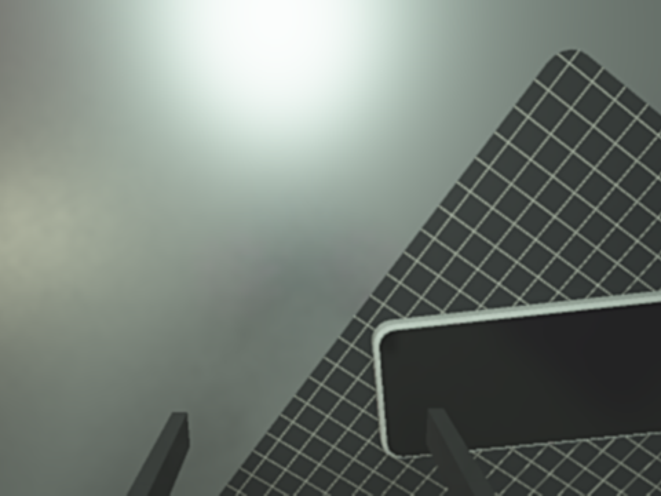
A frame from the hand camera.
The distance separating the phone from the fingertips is 11.5 cm.
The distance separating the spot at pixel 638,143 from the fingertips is 18.5 cm.
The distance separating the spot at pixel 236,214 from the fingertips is 9.4 cm.
